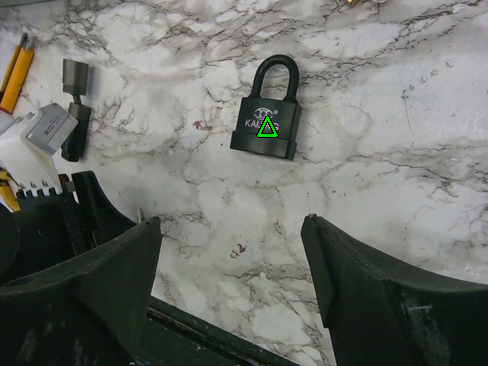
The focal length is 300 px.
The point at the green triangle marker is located 12.5 cm from the end effector's fingertips.
